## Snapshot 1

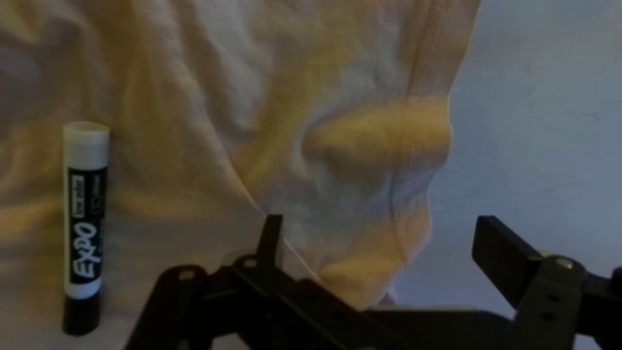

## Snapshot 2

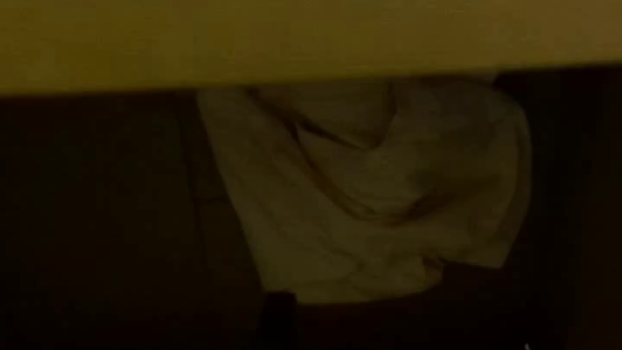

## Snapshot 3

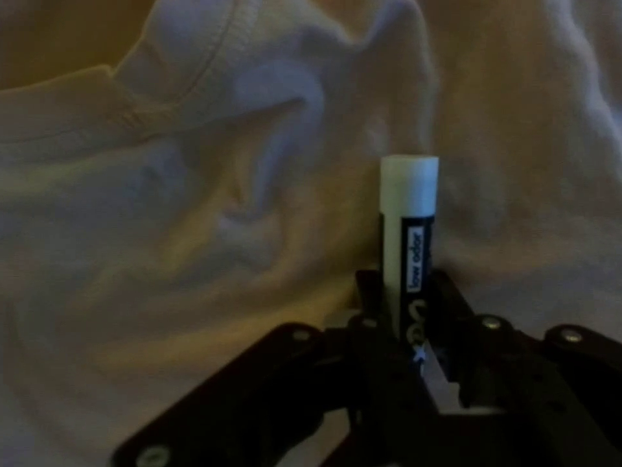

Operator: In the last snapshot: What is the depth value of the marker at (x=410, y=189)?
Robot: roughly 15.0 cm
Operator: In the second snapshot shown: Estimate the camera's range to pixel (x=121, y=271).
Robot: roughly 52.0 cm
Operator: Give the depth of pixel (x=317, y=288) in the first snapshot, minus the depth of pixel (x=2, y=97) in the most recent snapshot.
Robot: -6.8 cm
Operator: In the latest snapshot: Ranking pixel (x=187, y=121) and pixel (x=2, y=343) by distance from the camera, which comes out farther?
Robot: pixel (x=2, y=343)
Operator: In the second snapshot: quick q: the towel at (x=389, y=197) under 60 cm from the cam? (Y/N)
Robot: Y
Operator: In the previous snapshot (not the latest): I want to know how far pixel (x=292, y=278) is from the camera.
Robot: roughly 50.0 cm
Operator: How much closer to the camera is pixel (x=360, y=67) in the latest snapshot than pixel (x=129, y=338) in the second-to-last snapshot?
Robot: 39.6 cm
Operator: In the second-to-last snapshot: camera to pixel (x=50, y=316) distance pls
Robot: roughly 53.9 cm
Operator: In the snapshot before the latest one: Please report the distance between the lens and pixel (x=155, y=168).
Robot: roughly 48.2 cm
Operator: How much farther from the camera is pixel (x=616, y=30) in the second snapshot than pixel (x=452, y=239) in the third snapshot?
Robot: 3.4 cm
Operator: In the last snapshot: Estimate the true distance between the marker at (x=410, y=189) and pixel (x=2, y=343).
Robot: roughly 16.5 cm
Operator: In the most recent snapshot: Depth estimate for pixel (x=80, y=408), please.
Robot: roughly 19.1 cm
